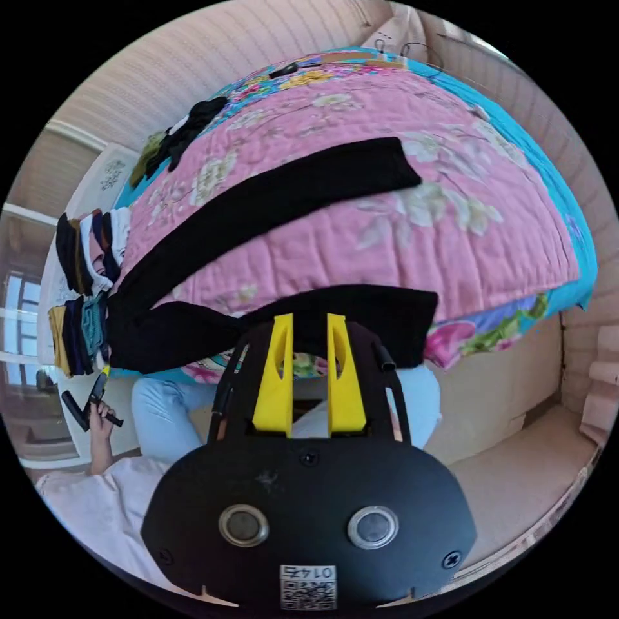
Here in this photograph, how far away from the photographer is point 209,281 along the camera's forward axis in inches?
10.46

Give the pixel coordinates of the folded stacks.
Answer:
(84, 283)

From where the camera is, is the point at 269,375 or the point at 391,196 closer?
the point at 269,375

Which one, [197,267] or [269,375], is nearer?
[269,375]

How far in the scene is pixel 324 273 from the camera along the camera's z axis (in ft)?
0.673

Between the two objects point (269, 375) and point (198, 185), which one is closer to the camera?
point (269, 375)

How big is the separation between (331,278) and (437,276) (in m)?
0.122

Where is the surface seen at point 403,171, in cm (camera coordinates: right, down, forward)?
(12.5, -19.4, 17.7)

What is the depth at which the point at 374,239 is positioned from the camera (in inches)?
7.49

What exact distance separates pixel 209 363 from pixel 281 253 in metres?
0.218

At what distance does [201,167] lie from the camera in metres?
0.341

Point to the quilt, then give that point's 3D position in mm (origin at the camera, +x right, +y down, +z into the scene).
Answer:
(418, 257), at (121, -65, 176)

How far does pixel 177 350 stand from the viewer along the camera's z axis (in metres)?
0.288

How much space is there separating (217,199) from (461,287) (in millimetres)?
396

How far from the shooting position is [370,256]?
19.1 centimetres

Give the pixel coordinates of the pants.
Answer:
(257, 200)

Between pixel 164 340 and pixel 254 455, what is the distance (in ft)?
1.226

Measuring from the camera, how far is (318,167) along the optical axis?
20.7 cm

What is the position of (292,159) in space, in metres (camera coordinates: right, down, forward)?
(-0.031, -0.267, 0.241)

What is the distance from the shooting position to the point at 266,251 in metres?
0.234
